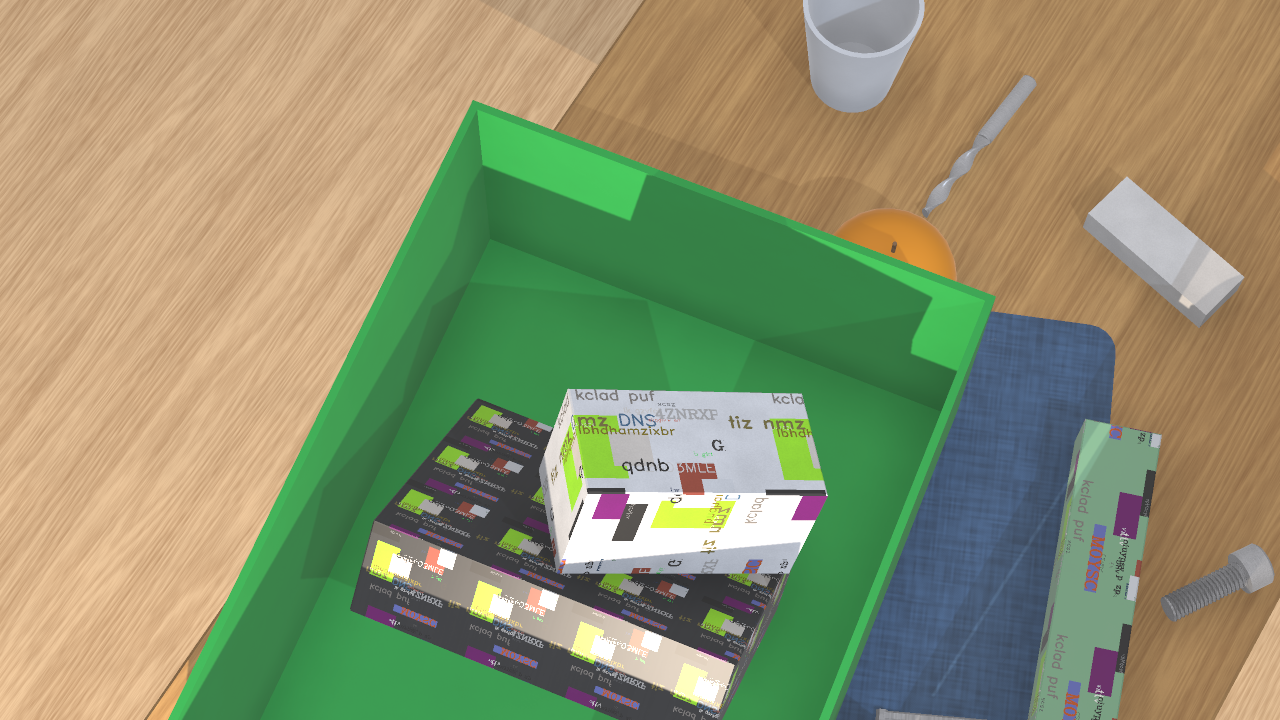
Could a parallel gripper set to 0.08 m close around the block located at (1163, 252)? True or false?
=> True.
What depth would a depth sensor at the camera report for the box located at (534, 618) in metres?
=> 1.35
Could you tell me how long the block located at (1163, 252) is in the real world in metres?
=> 0.09
